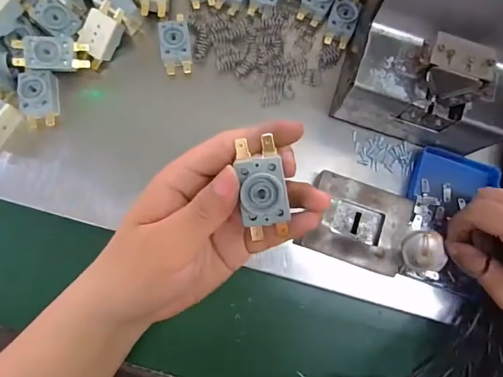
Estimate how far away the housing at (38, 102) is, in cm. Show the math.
Opposite edges: (34, 70), (34, 127)
Actual size ≈ 5.0 cm
Size in pixels = 127 - 70 = 57 px
Focal length ≈ 390 px
Depth = focal length * actual size / size in pixels = 390 * 5.0 / 57 = 34.2 cm
